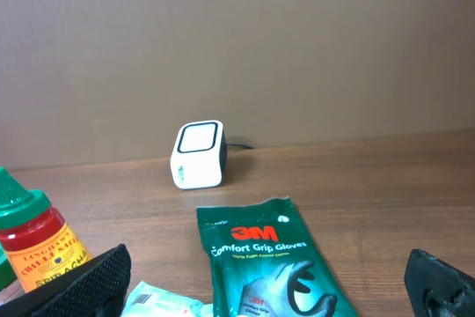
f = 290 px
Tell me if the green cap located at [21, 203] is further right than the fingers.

no

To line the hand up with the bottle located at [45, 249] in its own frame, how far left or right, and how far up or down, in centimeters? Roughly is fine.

left by 19 cm, down by 10 cm

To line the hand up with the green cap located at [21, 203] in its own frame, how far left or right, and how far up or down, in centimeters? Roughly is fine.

left by 20 cm, down by 6 cm

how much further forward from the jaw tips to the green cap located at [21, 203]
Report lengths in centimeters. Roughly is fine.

about 12 cm

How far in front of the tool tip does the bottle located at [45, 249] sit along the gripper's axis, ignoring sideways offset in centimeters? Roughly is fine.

about 11 cm

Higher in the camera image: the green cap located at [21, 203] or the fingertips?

the green cap located at [21, 203]

